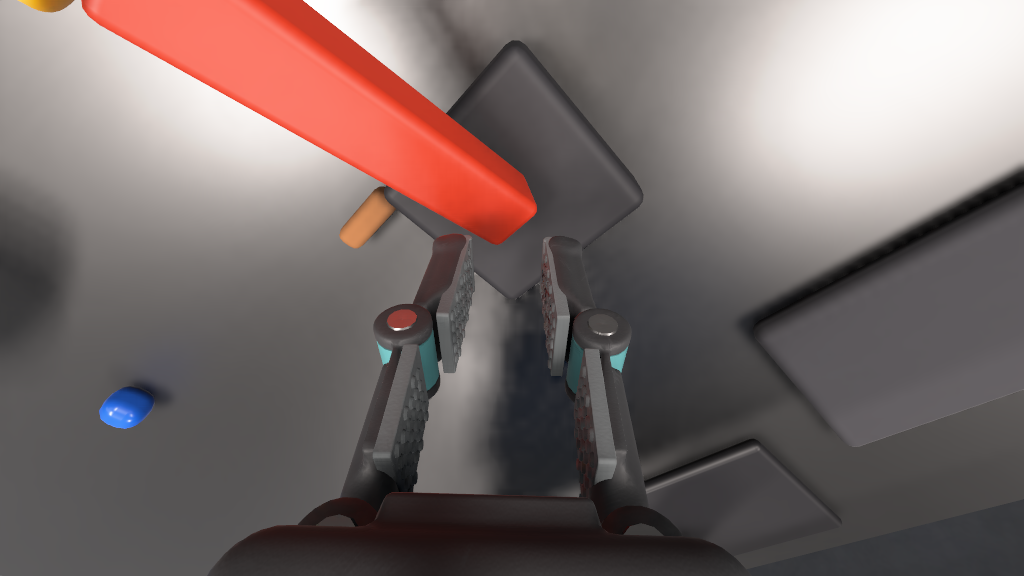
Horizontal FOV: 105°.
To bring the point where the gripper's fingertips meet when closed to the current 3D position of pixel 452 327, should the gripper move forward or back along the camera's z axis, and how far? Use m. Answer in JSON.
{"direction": "back", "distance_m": 0.025}

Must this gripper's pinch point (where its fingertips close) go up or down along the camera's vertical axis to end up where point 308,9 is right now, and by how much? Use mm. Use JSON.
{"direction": "up", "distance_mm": 74}

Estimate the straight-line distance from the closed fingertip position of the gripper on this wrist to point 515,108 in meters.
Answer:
0.075

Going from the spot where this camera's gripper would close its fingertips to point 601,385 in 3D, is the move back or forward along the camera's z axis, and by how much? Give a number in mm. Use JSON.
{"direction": "back", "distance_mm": 49}

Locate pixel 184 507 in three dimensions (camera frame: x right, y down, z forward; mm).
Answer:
(-363, 243, 440)

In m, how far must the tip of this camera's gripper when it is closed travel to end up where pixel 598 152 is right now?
0.077

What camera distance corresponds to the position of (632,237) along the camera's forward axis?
0.737 ft

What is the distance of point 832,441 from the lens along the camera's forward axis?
338 mm

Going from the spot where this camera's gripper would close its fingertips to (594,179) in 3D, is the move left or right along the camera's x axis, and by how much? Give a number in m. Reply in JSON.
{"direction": "right", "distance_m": 0.039}

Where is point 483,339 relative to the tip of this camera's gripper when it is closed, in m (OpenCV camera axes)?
(-0.018, 0.036, 0.139)

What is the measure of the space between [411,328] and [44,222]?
27.8cm

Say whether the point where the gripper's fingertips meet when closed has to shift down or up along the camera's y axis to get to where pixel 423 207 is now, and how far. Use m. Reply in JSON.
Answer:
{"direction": "up", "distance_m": 0.037}

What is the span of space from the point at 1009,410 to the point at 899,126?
293 mm

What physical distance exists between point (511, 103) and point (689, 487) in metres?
0.369

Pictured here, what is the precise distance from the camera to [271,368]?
0.298 m

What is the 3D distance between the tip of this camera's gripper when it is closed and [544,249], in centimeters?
1.9

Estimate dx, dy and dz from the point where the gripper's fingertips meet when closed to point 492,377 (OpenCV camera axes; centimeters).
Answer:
(-1.3, 6.8, 16.2)

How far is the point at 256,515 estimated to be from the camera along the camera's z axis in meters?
0.448

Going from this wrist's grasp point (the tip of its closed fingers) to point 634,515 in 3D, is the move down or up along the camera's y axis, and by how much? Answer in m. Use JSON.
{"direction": "down", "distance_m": 0.038}

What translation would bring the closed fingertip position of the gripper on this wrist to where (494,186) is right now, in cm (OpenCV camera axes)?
(-0.4, -3.6, 0.7)
